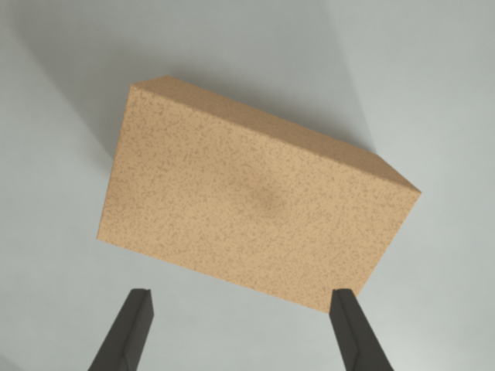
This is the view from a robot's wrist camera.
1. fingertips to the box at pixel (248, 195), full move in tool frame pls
Right by 0.003 metres, up by 0.019 metres and forward by 0.049 metres
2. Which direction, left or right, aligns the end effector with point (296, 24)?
Right
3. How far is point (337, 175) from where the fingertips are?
Approximately 0.071 metres
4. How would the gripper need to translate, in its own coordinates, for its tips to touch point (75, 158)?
Left by 0.111 metres, up by 0.014 metres and forward by 0.117 metres
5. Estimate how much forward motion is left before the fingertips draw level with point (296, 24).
Approximately 0.114 metres
